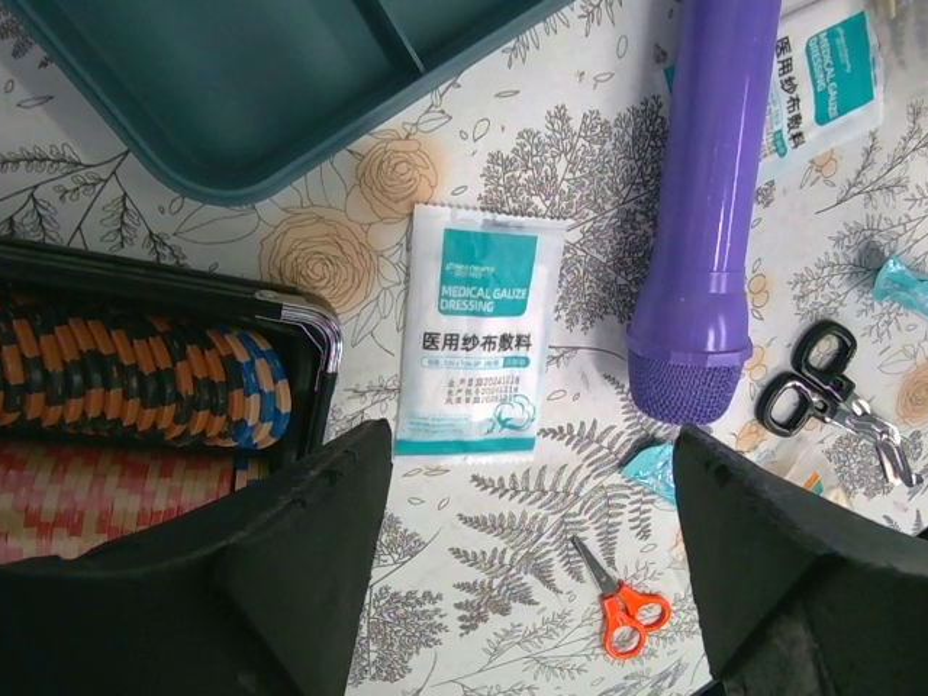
Wedging a spacer between the gauze sachet at (485, 254) and the purple plastic torch-shaped cylinder at (689, 344), should it be placed just left or right of the gauze sachet at (485, 254) in the image? Right
Suppose the gauze sachet at (485, 254) is dragged straight away from the purple plastic torch-shaped cylinder at (689, 344). Which way does it move in the camera's view, right or left? Left
To reach the tray at (237, 86) from the image centre, should the gripper move towards or away from the image's right edge? Away from
